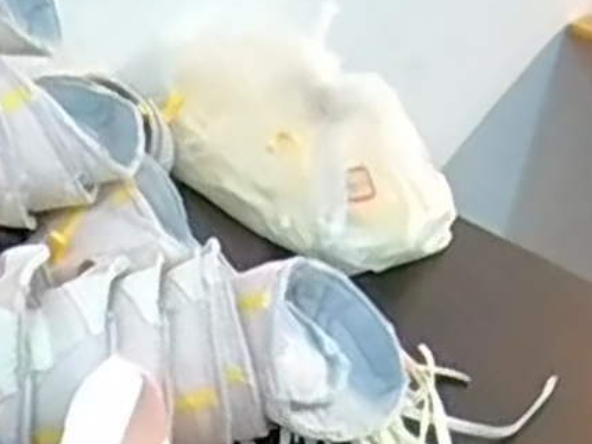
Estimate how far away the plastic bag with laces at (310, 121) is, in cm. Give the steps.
Edges: (226, 31), (366, 272)
Real size: about 21.9 cm
Apparent size = sqrt((366 - 226)^2 + (272 - 31)^2) = 279 px
Focal length: about 1110 px
Depth = focal length * real size / apparent size = 1110 * 21.9 / 279 = 87.1 cm
